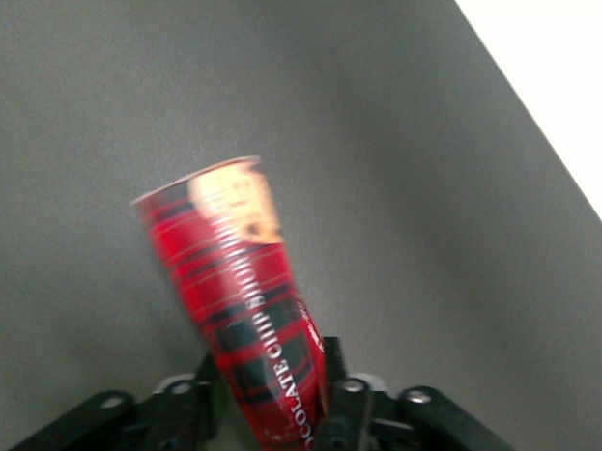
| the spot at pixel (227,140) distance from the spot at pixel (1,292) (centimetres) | 12.1 |
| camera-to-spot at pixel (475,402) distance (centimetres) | 21.7 |
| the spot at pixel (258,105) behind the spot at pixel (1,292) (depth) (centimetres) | 4.6 |
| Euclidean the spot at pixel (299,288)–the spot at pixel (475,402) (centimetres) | 12.7 |
